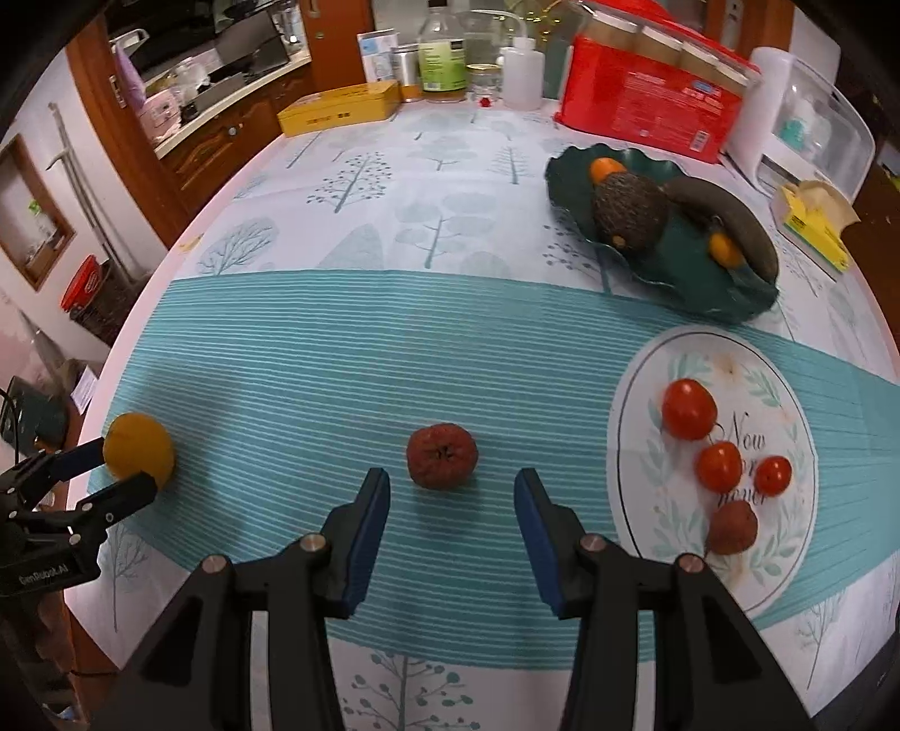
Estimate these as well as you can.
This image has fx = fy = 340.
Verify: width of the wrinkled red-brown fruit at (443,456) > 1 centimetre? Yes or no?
yes

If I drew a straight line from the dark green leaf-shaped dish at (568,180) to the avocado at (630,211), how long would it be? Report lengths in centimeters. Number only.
9.9

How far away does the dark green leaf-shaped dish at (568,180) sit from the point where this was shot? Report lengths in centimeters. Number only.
25.7

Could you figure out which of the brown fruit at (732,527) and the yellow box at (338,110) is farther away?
yellow box

